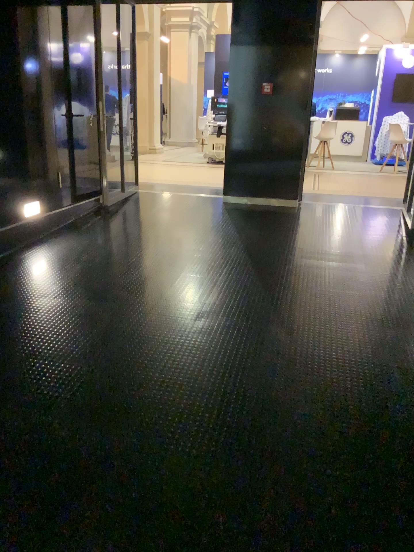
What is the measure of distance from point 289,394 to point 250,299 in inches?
43.5

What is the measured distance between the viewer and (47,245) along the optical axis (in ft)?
14.4

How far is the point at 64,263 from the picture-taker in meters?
4.01

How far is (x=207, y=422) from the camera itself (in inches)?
85.9

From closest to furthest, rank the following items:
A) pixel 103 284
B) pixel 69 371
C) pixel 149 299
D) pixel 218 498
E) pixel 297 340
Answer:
pixel 218 498
pixel 69 371
pixel 297 340
pixel 149 299
pixel 103 284

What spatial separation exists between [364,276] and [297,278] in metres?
0.58

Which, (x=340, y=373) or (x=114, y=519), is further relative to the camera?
(x=340, y=373)

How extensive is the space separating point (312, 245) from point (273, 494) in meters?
3.04

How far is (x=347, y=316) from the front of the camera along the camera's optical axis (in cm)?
317

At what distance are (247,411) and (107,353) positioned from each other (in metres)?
0.93

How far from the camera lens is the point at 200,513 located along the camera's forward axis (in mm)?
1704

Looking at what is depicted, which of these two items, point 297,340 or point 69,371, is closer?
point 69,371

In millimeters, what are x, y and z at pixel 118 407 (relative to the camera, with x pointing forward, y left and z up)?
(2260, 430, -677)

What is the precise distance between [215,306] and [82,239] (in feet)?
6.28

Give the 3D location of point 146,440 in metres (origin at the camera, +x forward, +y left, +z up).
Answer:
(2.05, 0.27, -0.76)

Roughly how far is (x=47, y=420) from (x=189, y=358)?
863mm

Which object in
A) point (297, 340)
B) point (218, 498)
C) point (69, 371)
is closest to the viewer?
point (218, 498)

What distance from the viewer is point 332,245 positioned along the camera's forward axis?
4.52m

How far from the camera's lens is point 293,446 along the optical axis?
204 centimetres

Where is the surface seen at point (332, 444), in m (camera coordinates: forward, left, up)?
(2.06, -0.56, -0.78)

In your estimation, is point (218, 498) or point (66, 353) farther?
point (66, 353)

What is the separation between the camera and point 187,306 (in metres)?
3.29

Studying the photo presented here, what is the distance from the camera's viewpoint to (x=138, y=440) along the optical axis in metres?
2.06
